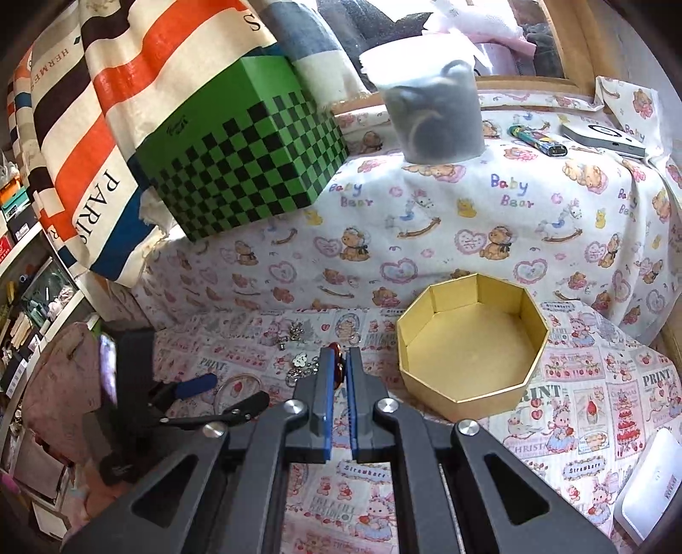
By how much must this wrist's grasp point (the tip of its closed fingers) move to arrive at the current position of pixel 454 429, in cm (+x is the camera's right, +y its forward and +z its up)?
(3.4, -6.3, -0.7)

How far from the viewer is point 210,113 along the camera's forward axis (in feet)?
0.494

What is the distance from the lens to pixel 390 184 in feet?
0.623

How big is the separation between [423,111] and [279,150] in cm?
11.1

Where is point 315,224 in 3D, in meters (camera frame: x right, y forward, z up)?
(-0.022, 0.234, 0.058)

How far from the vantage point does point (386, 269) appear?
9.77 inches

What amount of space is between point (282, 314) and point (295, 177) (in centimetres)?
19.7

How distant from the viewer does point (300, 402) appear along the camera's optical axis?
0.081 metres

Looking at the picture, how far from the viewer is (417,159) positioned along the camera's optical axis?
19.0cm

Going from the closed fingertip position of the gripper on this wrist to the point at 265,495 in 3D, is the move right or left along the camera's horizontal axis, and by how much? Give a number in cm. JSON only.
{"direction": "left", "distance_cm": 1.8}

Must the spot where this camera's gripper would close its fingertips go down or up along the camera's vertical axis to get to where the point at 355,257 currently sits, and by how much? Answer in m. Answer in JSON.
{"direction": "up", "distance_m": 0.066}

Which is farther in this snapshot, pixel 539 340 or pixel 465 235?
pixel 465 235

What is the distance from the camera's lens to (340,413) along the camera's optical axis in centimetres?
20.6

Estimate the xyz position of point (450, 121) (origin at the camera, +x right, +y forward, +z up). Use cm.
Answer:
(8.3, 15.4, 12.4)

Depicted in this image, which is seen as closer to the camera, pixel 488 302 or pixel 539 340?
pixel 539 340

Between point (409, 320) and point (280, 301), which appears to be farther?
point (280, 301)

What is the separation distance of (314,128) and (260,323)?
246 mm

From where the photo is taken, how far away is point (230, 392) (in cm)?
26.1

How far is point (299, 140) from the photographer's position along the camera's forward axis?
0.183 metres

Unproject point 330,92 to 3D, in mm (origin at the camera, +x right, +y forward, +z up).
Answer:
(-8, 180, 169)

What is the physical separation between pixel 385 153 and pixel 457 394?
0.236 meters

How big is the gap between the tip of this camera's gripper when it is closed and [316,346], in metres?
0.156

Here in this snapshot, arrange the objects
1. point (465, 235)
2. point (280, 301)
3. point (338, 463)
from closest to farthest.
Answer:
point (338, 463) < point (465, 235) < point (280, 301)

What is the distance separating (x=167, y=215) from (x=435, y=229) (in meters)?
0.346

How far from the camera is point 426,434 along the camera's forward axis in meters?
0.065

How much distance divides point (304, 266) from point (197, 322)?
0.258 m

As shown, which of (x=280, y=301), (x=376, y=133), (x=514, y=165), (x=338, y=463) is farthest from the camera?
(x=280, y=301)
